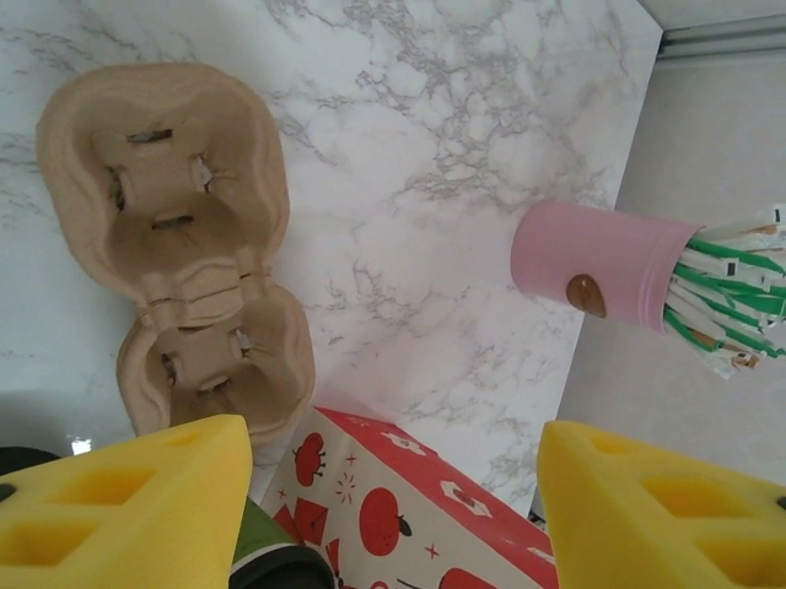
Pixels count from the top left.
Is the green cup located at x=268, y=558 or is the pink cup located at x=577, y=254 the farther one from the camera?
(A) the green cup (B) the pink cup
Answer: B
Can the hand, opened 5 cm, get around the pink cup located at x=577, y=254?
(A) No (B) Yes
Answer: A
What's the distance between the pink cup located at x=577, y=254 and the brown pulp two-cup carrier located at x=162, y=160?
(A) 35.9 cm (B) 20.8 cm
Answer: A
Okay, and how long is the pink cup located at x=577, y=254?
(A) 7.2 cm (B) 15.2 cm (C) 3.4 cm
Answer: B
